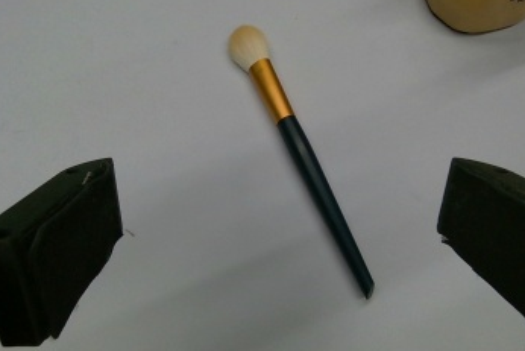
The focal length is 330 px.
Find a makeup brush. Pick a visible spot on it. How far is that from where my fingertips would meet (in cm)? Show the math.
Where the fingertips would meet: at (285, 174), depth: about 11.2 cm
Makeup brush: at (248, 43), depth: about 21.3 cm
Forward = object depth - fingertip depth = 21.3 - 11.2 = 10.1 cm
Right of the fingertips: about -1.5 cm
Down from the fingertips: about -8.3 cm
Total distance = sqrt(forward^2 + right^2 + down^2) = sqrt(10.1^2 + (-1.5)^2 + (-8.3)^2) = 13.2 cm
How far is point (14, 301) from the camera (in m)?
0.059
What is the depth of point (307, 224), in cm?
17.6
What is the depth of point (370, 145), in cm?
19.7
